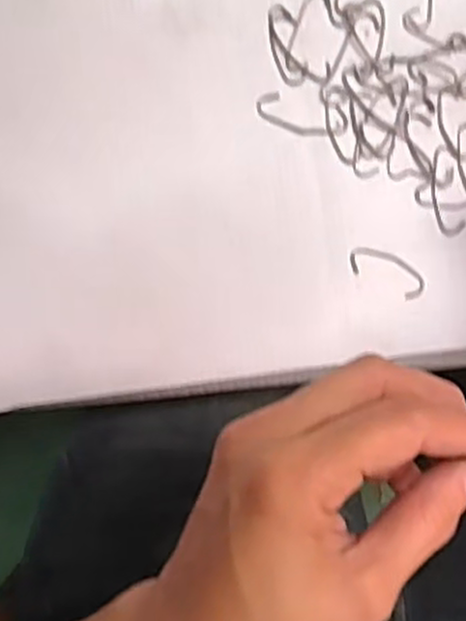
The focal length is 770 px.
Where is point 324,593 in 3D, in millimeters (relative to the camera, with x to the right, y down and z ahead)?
(26, 79, 213)

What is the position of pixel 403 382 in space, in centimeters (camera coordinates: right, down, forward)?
(5.3, 2.2, 23.3)

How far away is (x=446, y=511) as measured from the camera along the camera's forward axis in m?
0.23

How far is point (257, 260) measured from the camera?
35.7 centimetres

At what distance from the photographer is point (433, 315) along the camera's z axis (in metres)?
0.35

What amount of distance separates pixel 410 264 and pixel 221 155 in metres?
0.10

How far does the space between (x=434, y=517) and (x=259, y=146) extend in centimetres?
19.6

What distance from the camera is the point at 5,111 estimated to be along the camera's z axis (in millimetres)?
365

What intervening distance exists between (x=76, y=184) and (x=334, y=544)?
0.22 meters

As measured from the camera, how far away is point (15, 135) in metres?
0.36

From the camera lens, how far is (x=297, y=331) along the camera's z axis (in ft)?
1.16

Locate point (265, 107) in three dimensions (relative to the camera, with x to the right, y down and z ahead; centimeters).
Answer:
(1.6, -9.4, 35.6)

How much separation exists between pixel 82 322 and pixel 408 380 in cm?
18.0

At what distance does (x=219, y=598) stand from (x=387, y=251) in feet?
0.62

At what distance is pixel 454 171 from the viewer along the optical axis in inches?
13.77

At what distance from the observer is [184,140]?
361mm

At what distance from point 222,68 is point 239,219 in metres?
0.07

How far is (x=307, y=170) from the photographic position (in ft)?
1.16
